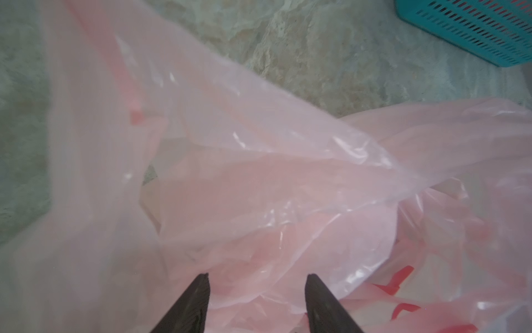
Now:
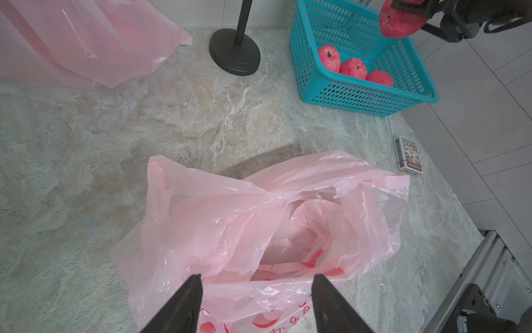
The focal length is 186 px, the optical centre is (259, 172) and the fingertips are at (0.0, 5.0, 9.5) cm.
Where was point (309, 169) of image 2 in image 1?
[466, 128]
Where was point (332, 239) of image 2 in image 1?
[427, 252]
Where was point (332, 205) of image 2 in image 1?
[442, 199]
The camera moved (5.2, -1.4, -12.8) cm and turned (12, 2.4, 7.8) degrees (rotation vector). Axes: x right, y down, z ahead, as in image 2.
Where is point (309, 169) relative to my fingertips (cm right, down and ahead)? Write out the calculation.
Same point in image 1: (466, 128)
Lens distortion: small
Corrected for the turn = (466, 128) rotated by (-12, -2.4, -7.8) degrees = (437, 144)
Disparity in x = 437 − 309 = 128 px
Pixels from centre = 437 − 259 = 178 px
Depth = (focal length × move right − pixels from centre × move ahead) ÷ disparity = (186 × 5.2 − 178 × (-12.8)) ÷ 128 = (967.2 − (-2278.4)) ÷ 128 = 3245.6 ÷ 128 = 25.4 cm
Right of the camera = (x − centre x) × depth ÷ focal length = (309 − 259) × 25.4 ÷ 186 = 6.8 cm
Down from the camera = (y − centre y) × depth ÷ focal length = (169 − 172) × 25.4 ÷ 186 = -0.4 cm
From the fingertips = (right, down, depth) − fingertips = (6.8, -0.4, 25.4) − (0.0, 5.0, 9.5) = (6.8, -5.4, 15.9) cm
Would the fingertips close on that exact spot? no
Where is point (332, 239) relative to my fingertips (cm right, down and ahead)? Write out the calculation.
Same point in image 1: (427, 252)
Lens distortion: small
Corrected for the turn = (427, 252) rotated by (-12, -2.4, -7.8) degrees = (442, 273)
Disparity in x = 442 − 332 = 110 px
Pixels from centre = 442 − 259 = 183 px
Depth = (focal length × move right − pixels from centre × move ahead) ÷ disparity = (186 × 5.2 − 183 × (-12.8)) ÷ 110 = (967.2 − (-2342.4)) ÷ 110 = 3309.6 ÷ 110 = 30.1 cm
Right of the camera ≈ 11.7 cm
Down from the camera ≈ 10.1 cm
From the fingertips = (right, down, depth) − fingertips = (11.7, 10.1, 30.1) − (0.0, 5.0, 9.5) = (11.7, 5.1, 20.6) cm
Would the fingertips close on that exact spot? no
